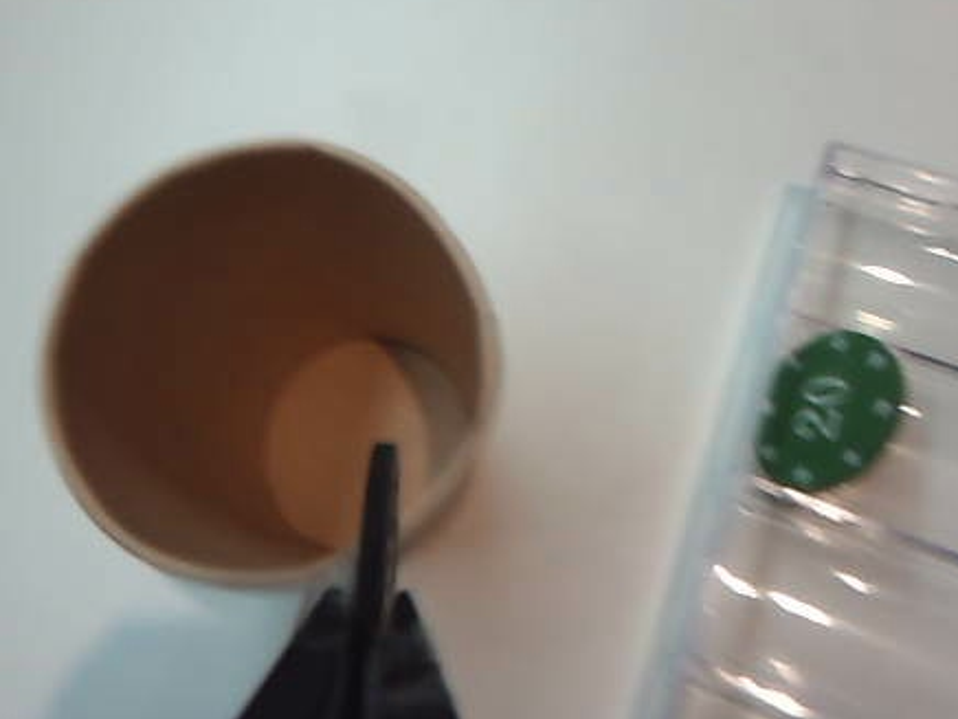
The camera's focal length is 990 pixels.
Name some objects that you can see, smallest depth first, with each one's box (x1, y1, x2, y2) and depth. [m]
brown paper cup: [46, 143, 499, 585], 0.209 m
green round token: [756, 330, 905, 490], 0.221 m

